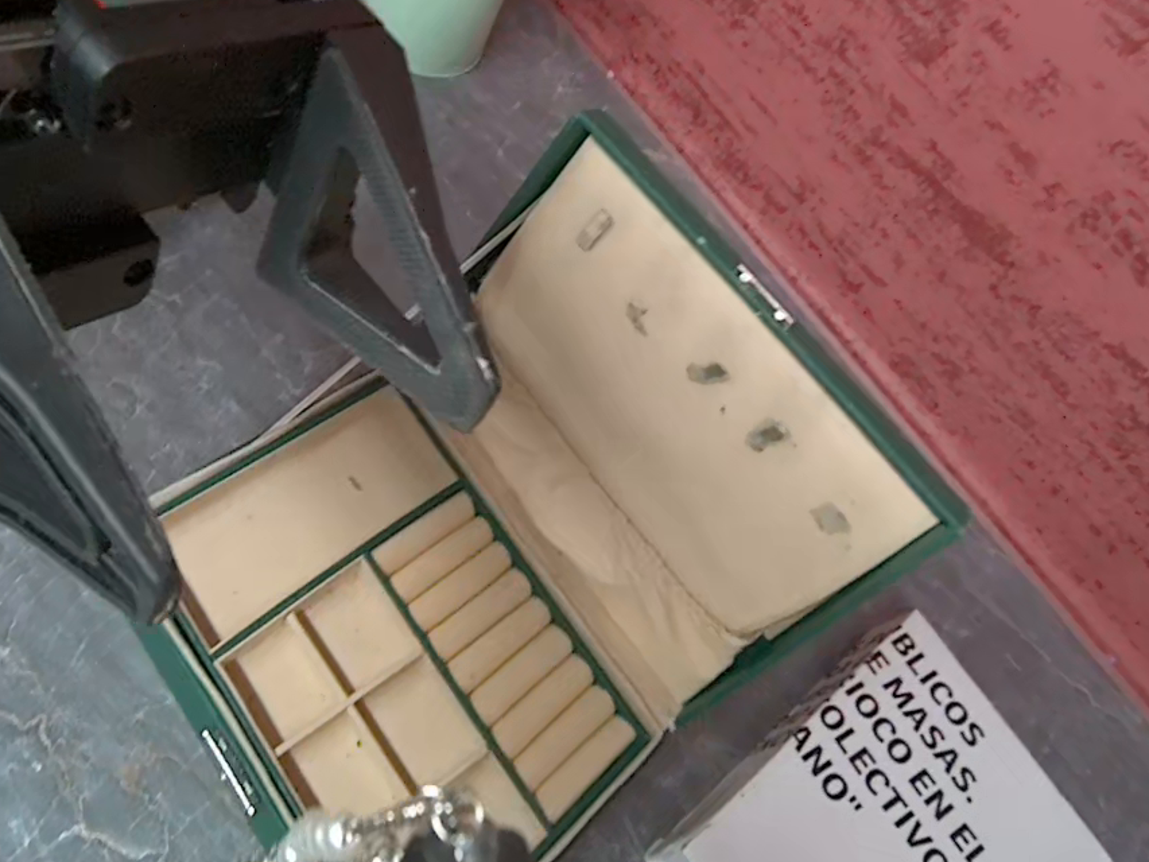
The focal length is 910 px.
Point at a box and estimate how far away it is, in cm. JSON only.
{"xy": [465, 608], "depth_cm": 44.5}
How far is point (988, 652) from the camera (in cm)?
60.6
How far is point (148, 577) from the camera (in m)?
0.14
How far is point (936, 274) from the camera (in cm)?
65.2
